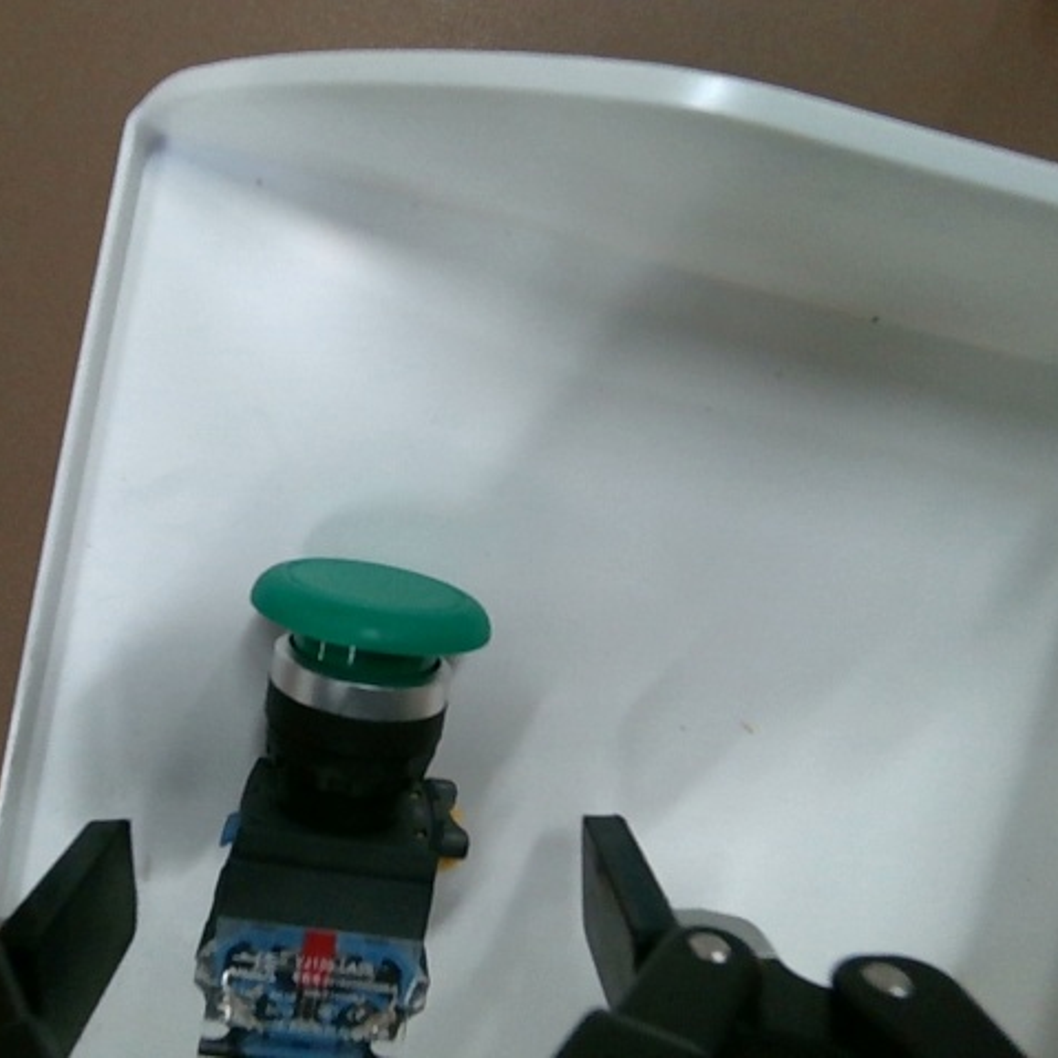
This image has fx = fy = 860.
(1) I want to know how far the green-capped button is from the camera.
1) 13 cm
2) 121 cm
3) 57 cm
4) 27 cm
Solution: 1
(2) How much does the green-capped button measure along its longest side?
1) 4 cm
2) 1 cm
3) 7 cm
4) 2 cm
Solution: 1
